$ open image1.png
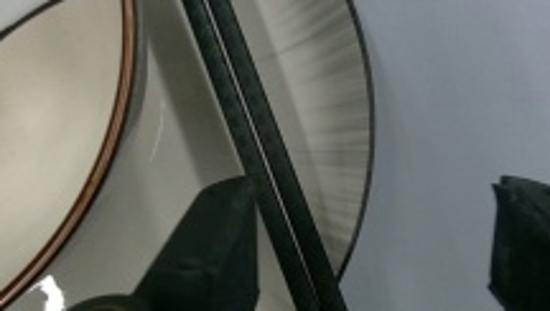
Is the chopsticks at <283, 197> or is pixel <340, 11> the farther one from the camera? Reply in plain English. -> Of the two, the chopsticks at <283, 197> and pixel <340, 11>, the farther is pixel <340, 11>.
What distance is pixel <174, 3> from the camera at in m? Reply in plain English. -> From the lens, pixel <174, 3> is about 0.154 meters away.
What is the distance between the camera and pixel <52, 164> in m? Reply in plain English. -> The camera sees pixel <52, 164> at a depth of 0.144 meters.
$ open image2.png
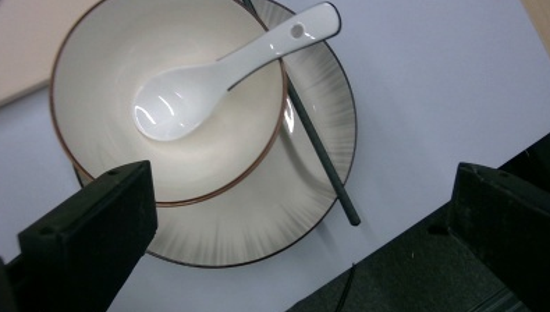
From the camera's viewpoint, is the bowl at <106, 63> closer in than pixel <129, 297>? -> Yes
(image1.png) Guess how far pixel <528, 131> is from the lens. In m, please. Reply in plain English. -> The range from the camera to pixel <528, 131> is 0.183 meters.
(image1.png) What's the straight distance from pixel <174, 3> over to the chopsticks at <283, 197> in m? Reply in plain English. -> The distance from pixel <174, 3> to the chopsticks at <283, 197> is 0.065 meters.
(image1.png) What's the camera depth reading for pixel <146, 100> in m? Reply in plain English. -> Seen from the camera, pixel <146, 100> lies at a depth of 0.161 meters.
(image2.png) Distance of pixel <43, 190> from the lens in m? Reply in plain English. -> The distance from the camera to pixel <43, 190> is 0.205 meters.
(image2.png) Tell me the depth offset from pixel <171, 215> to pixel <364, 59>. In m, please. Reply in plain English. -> The range offset of pixel <364, 59> beyond pixel <171, 215> is 0.040 meters.
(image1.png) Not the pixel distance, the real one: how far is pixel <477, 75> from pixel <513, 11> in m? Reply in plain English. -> Measured in 3D, the distance from pixel <477, 75> to pixel <513, 11> is 0.026 meters.
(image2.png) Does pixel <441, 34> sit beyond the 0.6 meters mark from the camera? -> No
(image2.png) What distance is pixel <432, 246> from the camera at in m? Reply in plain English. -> The range from the camera to pixel <432, 246> is 0.942 meters.
